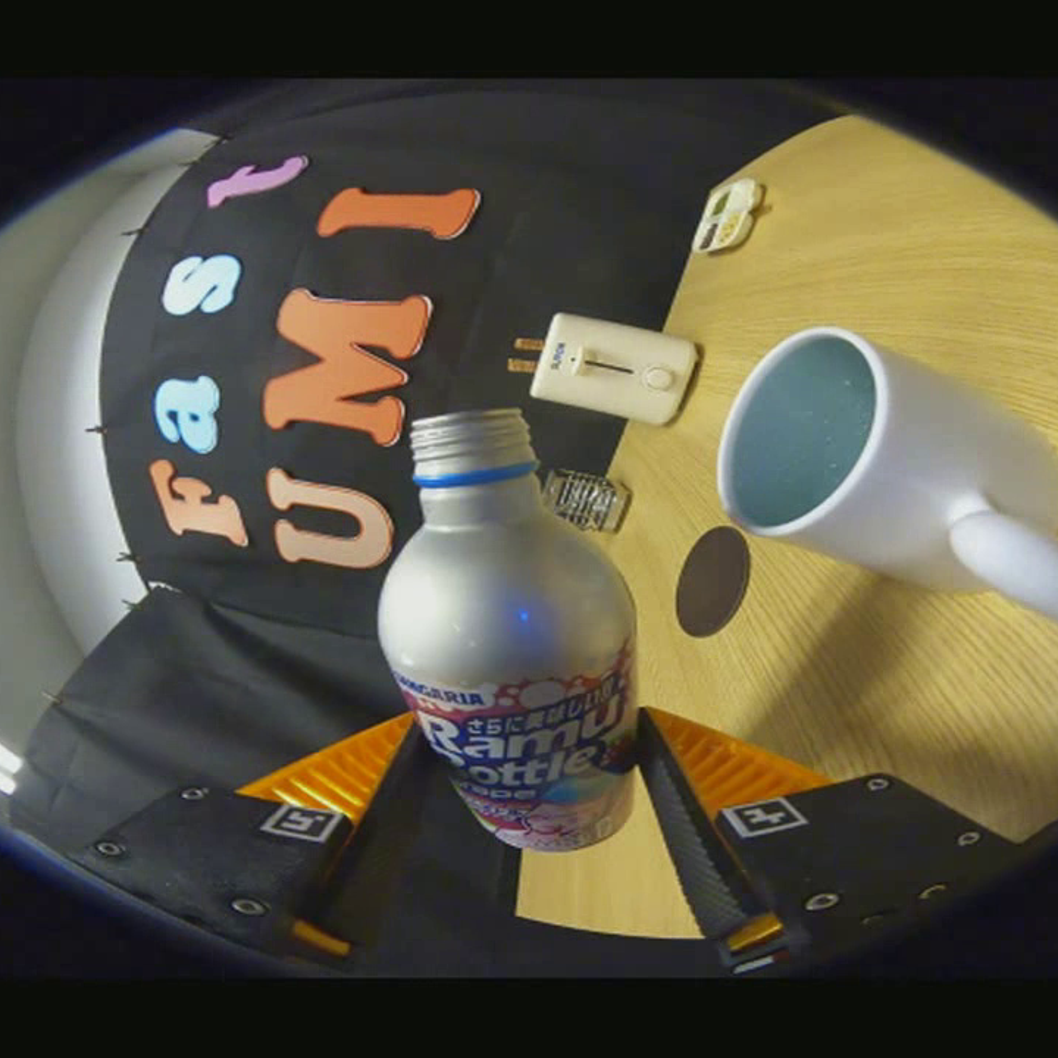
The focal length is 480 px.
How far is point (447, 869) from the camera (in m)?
0.884
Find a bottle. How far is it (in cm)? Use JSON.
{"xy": [507, 647], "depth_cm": 10.0}
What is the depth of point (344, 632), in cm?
148.0
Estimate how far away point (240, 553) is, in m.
1.248
